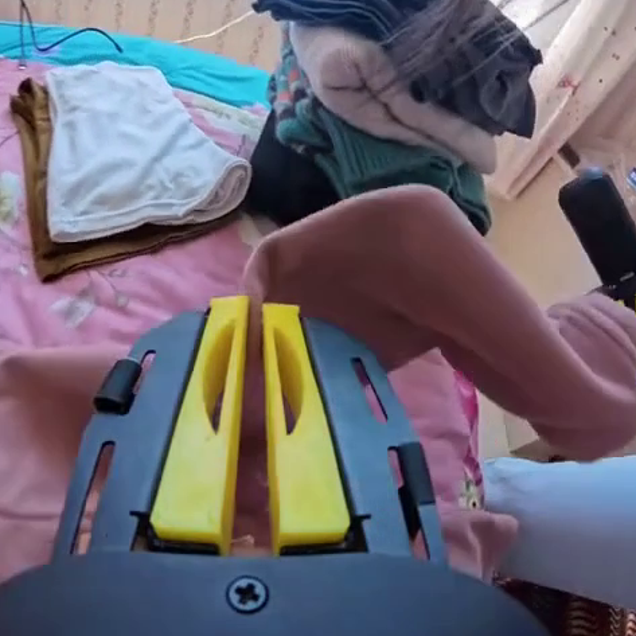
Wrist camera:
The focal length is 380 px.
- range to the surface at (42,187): 306 millimetres
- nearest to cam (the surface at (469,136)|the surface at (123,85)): the surface at (469,136)
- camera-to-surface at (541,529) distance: 383 millimetres
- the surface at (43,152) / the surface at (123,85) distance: 175 millimetres
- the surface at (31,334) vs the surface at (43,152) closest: the surface at (31,334)
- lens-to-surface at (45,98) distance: 362 millimetres
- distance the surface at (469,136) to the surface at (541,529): 458 millimetres
